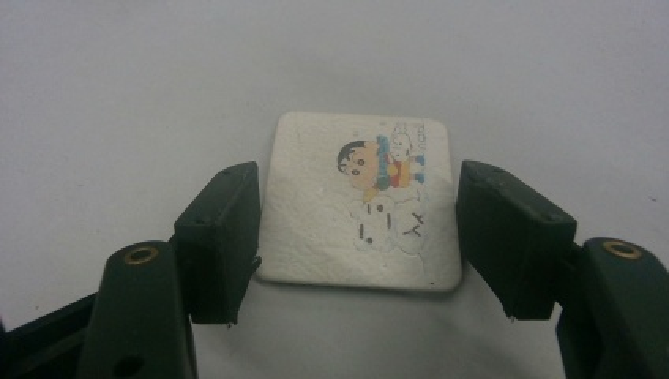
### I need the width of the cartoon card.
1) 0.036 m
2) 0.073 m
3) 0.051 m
3) 0.051 m

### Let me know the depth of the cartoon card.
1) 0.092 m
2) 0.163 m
1) 0.092 m

